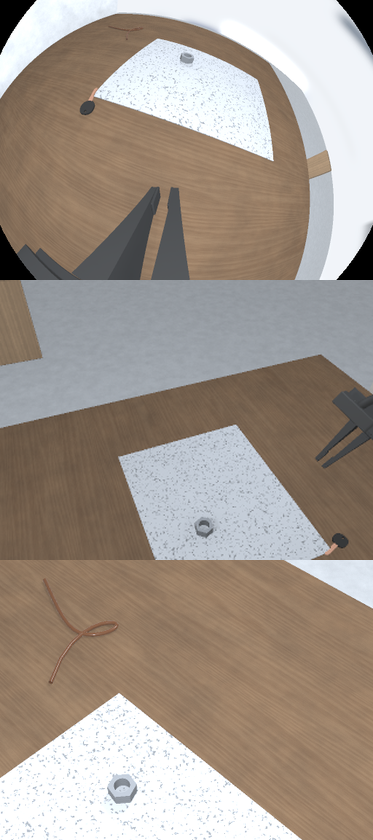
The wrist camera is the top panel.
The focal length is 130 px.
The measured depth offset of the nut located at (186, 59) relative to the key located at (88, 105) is 3 in.
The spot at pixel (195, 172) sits 5 in from the camera.
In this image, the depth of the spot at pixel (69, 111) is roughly 5 in.
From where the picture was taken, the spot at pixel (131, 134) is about 5 in away.
